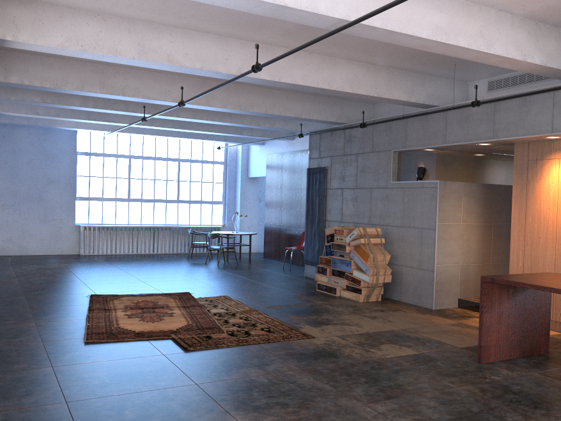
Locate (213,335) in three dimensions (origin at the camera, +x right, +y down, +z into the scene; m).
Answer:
(-0.83, 1.55, 7.09)

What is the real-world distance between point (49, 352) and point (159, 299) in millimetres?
3212

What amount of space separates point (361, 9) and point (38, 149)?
522 inches

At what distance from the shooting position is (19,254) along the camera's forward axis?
16.2m

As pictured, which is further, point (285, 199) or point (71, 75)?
point (285, 199)

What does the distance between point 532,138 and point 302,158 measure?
26.8ft

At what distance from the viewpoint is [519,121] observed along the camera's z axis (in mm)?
7747

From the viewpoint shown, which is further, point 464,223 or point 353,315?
point 464,223

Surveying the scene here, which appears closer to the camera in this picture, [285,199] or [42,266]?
[42,266]

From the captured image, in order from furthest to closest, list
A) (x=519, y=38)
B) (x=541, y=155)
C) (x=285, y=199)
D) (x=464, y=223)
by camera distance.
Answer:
(x=285, y=199) → (x=464, y=223) → (x=541, y=155) → (x=519, y=38)

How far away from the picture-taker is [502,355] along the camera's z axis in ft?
20.3

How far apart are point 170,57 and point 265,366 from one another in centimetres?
425

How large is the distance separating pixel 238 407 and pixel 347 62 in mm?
5921

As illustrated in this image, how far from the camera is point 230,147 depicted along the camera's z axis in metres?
19.0

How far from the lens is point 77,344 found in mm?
6598

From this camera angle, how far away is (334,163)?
1208 cm

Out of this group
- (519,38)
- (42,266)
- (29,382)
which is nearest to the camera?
(29,382)

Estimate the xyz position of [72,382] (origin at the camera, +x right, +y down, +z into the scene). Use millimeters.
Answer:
(-1884, 1564, 5254)

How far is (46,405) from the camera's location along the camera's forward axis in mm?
4656

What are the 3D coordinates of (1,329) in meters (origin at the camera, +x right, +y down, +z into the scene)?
(-3.47, 1.49, 7.29)

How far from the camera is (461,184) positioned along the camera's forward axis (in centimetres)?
943

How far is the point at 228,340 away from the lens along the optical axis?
6862mm

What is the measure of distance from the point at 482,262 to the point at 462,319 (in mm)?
1602
